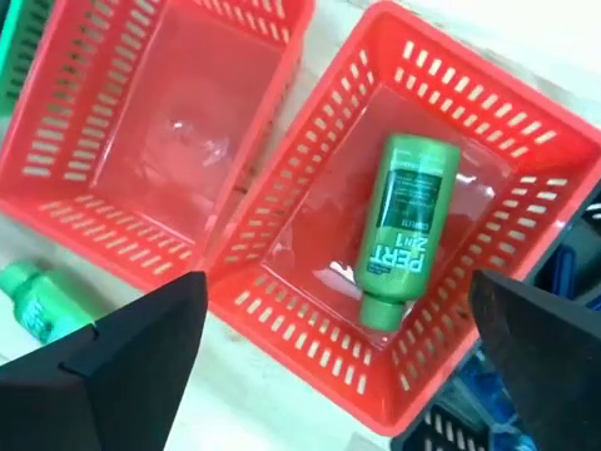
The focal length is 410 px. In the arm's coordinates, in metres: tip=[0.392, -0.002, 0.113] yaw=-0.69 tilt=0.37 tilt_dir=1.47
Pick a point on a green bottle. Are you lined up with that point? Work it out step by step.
Green bottle: at (403, 232)
Going straight down, the gripper lands at: (371, 252)
Gap right in the image ≈ 0.015 m
Gap up in the image ≈ 0.010 m
Image right, in the arm's axes = (cos(yaw), sin(yaw)) = (cos(-0.69), sin(-0.69)) = (0.771, -0.637)
Image up, in the arm's axes = (-sin(yaw), cos(yaw)) = (0.637, 0.771)
Move = gap right × image right + gap up × image up = 0.015 × (0.771, -0.637) + 0.010 × (0.637, 0.771) = (0.018, -0.002) m
Goal = tip + move = (0.392, -0.002) + (0.018, -0.002) = (0.410, -0.004) m
Distance to move = √(0.018² + (-0.002)²) = 0.018 m
Lined up (within 0.02 m)? 0.018 < 0.02, so yes
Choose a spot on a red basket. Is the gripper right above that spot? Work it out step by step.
Red basket: at (562, 149)
Going straight down, the gripper lands at: (371, 252)
Gap right in the image ≈ 0.081 m
Gap up in the image ≈ 0.048 m
Image right, in the arm's axes = (cos(yaw), sin(yaw)) = (cos(-0.69), sin(-0.69)) = (0.771, -0.637)
Image up, in the arm's axes = (-sin(yaw), cos(yaw)) = (0.637, 0.771)
Move = gap right × image right + gap up × image up = 0.081 × (0.771, -0.637) + 0.048 × (0.637, 0.771) = (0.093, -0.015) m
Goal = tip + move = (0.392, -0.002) + (0.093, -0.015) = (0.485, -0.017) m
Distance to move = √(0.093² + (-0.015)²) = 0.094 m
Lined up (within 0.02 m)? 0.094 ≥ 0.02, so no
